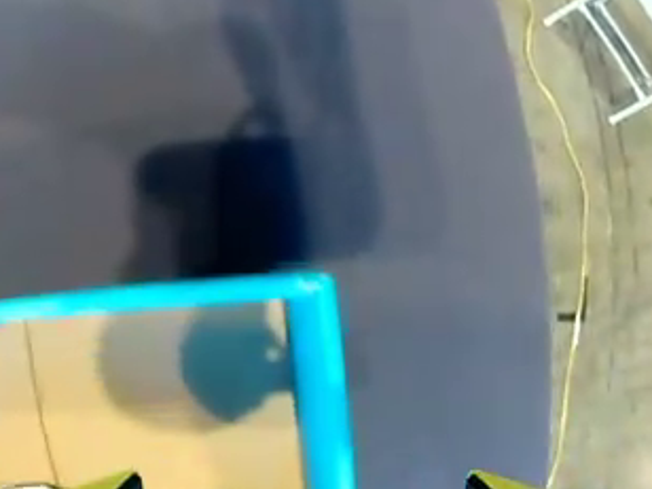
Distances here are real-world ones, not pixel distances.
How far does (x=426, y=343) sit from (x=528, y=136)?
0.223m

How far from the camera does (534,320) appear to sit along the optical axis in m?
0.374

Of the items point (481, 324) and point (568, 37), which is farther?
point (568, 37)

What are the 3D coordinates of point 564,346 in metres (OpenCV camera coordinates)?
(0.768, 0.301, 1.265)

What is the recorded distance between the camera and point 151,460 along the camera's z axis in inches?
11.78

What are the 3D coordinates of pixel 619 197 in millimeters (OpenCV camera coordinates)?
(1044, -203, 1353)

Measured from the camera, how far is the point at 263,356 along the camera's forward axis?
1.062 ft

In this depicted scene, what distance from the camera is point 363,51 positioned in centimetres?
36.9

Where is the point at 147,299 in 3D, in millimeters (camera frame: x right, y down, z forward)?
(-79, 23, 186)

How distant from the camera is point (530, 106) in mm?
1316

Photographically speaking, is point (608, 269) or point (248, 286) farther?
point (608, 269)

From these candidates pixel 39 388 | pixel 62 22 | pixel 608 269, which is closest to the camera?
pixel 39 388

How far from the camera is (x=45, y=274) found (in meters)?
0.303

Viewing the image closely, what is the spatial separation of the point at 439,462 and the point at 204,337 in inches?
8.87

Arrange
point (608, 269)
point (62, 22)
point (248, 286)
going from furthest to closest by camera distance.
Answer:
point (608, 269) > point (62, 22) > point (248, 286)

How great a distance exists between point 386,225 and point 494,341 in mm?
139

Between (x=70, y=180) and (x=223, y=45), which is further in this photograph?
(x=223, y=45)

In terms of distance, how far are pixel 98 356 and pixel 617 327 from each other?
1.576 meters

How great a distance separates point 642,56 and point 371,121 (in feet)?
6.209

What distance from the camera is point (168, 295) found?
187 mm

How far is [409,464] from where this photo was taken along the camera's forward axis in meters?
0.340

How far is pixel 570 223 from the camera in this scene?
1303 mm

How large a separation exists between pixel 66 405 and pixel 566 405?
1.439 metres
